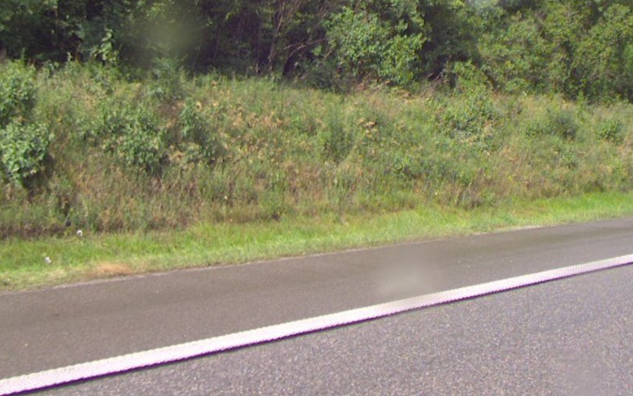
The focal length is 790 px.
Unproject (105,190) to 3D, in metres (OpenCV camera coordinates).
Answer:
(-3.39, -0.11, 12.41)

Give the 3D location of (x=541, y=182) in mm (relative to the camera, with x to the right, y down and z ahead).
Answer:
(5869, -409, 21358)

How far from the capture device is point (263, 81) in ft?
63.6

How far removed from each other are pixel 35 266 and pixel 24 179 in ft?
7.48

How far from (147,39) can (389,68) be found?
27.3 feet

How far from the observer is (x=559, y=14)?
3374 cm

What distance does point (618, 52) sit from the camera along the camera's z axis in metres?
37.1

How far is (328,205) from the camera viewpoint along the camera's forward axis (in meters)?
15.5

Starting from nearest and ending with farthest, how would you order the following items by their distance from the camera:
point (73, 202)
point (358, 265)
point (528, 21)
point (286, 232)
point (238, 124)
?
point (358, 265)
point (73, 202)
point (286, 232)
point (238, 124)
point (528, 21)

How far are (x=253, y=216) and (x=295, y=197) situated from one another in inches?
59.4

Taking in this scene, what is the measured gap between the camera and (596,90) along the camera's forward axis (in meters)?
35.9

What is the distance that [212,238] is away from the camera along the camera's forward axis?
1274 centimetres

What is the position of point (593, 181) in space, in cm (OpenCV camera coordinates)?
(791, -50, 2344)

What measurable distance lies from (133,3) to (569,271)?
41.6ft

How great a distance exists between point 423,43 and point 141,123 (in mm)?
16702

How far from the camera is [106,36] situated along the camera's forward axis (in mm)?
17448

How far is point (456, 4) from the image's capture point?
26677 millimetres

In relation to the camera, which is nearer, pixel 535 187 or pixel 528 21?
pixel 535 187

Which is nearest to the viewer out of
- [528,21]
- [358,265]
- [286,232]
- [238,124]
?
[358,265]

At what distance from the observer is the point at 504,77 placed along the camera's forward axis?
26946 millimetres

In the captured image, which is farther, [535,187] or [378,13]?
[378,13]

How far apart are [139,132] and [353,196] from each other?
4.98 m
